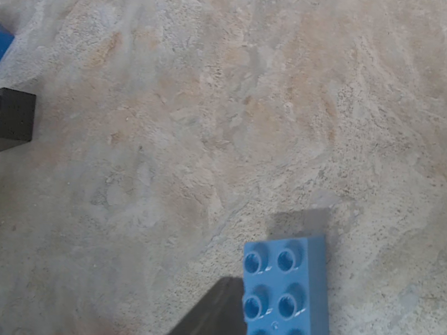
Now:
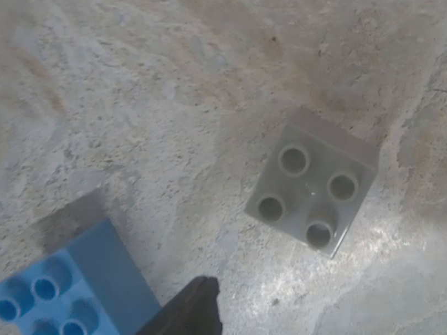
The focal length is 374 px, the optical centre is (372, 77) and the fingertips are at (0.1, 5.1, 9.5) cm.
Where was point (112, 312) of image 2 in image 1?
[310, 309]
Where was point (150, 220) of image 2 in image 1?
[354, 250]
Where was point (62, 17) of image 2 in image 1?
[362, 85]
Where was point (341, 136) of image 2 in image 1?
out of view
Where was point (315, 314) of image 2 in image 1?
out of view
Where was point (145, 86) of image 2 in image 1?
[396, 149]
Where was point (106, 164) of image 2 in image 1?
[343, 192]
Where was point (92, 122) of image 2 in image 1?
[348, 158]
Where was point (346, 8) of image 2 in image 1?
out of view
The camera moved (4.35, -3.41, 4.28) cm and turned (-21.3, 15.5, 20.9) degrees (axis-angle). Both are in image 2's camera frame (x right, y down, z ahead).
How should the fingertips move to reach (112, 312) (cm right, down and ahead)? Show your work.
Match in image 1: (310, 309)
Lens distortion: small
Without the rotation = (310, 309) rotated by (21.3, -15.5, -20.9) degrees = (276, 178)
Parallax in x = 276 - 112 = 164 px
Pixels from centre = 276 - 372 = -96 px
Depth = (focal length * move right - pixels from centre * move ahead) / parallax = (374 * 4.35 - (-96) * 4.28) / 164 = (1626.9 - (-410.88)) / 164 = 2037.78 / 164 = 12.4 cm
Right of the camera: about -8.7 cm
Down from the camera: about 7.3 cm
From the fingertips = (right, down, depth) - fingertips = (-8.7, 7.3, 12.4) - (0.1, 5.1, 9.5) = (-8.8, 2.2, 2.9) cm
Between the fingers? no
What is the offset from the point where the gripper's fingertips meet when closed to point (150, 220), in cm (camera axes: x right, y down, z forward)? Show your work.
Match in image 1: (354, 250)
Lens distortion: small
Without the rotation = (354, 250) rotated by (21.3, -15.5, -20.9) degrees = (293, 118)
Parallax in x = 293 - 150 = 143 px
Pixels from centre = 293 - 372 = -79 px
Depth = (focal length * move right - pixels from centre * move ahead) / parallax = (374 * 4.35 - (-79) * 4.28) / 143 = (1626.9 - (-338.12)) / 143 = 1965.02 / 143 = 13.7 cm
Right of the camera: about -8.1 cm
Down from the camera: about 4.9 cm
From the fingertips = (right, down, depth) - fingertips = (-8.1, 4.9, 13.7) - (0.1, 5.1, 9.5) = (-8.2, -0.2, 4.2) cm
Between the fingers? no
